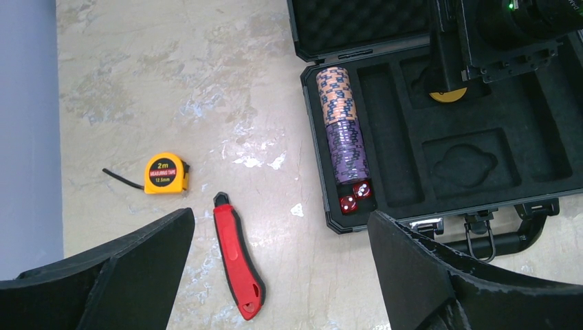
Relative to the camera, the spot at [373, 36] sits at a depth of 37.3 cm.
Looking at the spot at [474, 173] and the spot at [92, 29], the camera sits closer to the spot at [474, 173].
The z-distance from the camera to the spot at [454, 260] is 8.4 cm.
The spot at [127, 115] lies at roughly 45.1 cm from the camera.
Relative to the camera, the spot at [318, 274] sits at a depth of 37.2 cm.
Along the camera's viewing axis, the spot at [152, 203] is 41.6 cm out.
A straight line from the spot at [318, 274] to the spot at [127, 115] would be 36.6 cm long.
